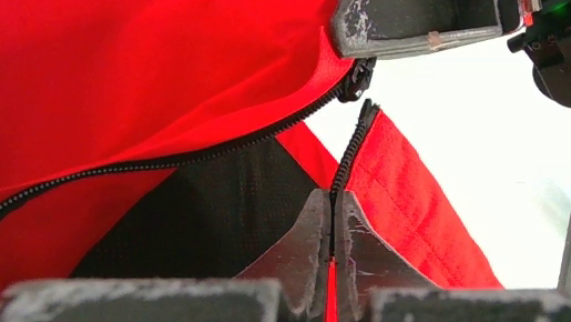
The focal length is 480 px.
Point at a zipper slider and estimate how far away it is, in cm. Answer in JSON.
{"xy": [358, 80], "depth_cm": 16.9}
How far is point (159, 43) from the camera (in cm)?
22.3
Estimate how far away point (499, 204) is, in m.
0.406
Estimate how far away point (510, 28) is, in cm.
19.9
